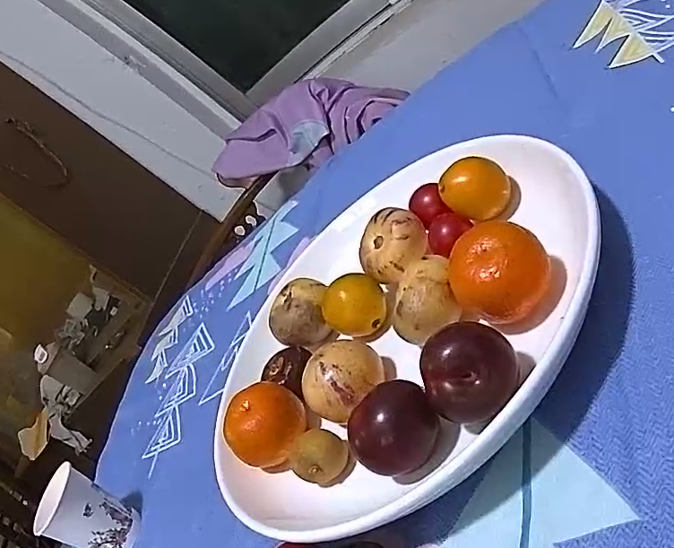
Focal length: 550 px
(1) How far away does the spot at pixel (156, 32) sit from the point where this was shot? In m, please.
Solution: 1.429 m from the camera.
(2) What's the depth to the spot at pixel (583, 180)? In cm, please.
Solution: That's 22.8 cm.
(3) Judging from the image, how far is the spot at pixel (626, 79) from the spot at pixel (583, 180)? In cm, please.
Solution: Close to 15.4 cm.
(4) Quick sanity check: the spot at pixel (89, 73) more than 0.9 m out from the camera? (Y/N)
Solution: Y
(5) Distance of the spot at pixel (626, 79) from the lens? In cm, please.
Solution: About 32.0 cm from the camera.
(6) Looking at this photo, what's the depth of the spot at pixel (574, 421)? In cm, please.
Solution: Approximately 19.4 cm.
